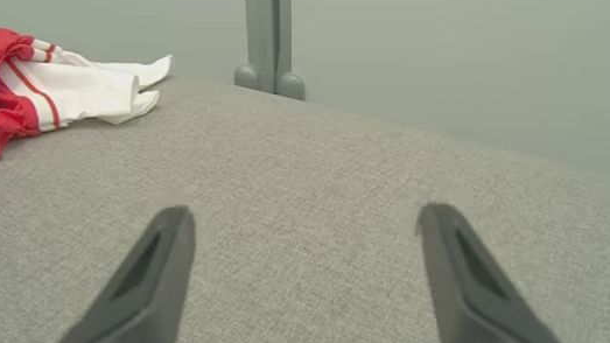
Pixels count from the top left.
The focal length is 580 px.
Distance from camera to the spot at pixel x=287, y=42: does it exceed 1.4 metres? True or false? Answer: false
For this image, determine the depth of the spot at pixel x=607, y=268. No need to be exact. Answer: It's about 26 centimetres away.
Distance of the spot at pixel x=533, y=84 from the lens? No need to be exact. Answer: 64 centimetres.
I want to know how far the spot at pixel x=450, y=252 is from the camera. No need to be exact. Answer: Approximately 9 centimetres.
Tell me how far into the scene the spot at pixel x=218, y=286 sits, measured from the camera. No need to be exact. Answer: Estimated at 24 centimetres.
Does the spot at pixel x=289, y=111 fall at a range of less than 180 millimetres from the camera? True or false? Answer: false
